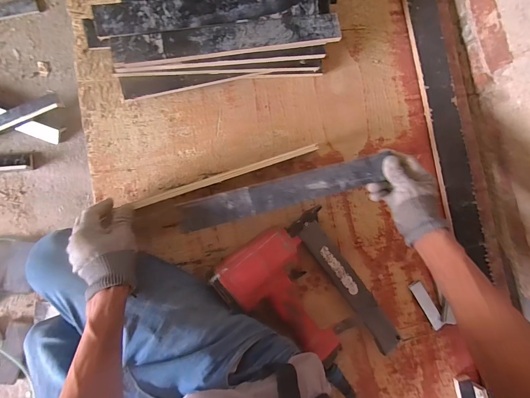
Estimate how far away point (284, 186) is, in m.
0.473
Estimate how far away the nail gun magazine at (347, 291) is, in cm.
53.7
